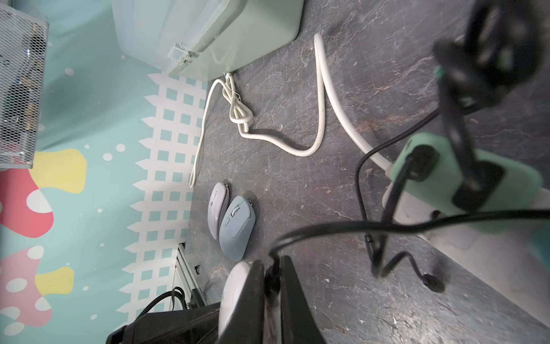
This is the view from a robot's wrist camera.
If the box drawn around the green charger is expanded until it covers the light blue mouse @ (239,219) too, which vertical edge of the box stays where it was, the left or right one?
[1] left
[2] right
2
Scanning the image left to right, which of the light blue mouse @ (239,219) or the green charger would the arm reach last?
[1] the green charger
[2] the light blue mouse
1
If we cropped this photo down to only its left half, would the white power strip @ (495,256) still be in it?
[1] yes
[2] no
2
Moving straight at a fixed speed, which of the light blue mouse @ (239,219) or the white power strip would take the camera more seconds to touch?
[1] the white power strip
[2] the light blue mouse
2
Would nudging the white wireless mouse @ (218,202) leftward in the camera's view give it more room from the white power strip?
[1] no
[2] yes
2
In a depth visualization where nearer surfaces are drawn brighter, which would appear brighter, the light blue mouse @ (239,219) or the white power strip?
[1] the white power strip
[2] the light blue mouse
1
